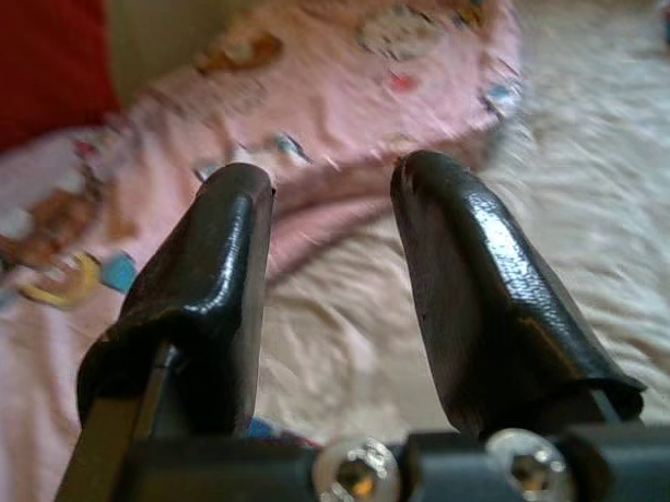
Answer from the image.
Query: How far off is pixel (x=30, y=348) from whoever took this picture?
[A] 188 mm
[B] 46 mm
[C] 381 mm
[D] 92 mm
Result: C
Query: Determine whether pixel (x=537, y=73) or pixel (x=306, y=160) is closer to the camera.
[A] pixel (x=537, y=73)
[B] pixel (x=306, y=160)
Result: B
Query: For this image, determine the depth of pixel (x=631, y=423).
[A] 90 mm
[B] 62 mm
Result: B
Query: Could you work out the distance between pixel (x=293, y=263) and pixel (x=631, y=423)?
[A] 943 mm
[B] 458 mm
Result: B
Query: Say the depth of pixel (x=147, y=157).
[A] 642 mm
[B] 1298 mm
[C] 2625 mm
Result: A
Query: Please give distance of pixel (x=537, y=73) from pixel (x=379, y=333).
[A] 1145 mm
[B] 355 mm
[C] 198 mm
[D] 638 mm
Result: D
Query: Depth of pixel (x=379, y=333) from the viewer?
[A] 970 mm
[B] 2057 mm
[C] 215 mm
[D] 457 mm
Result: D
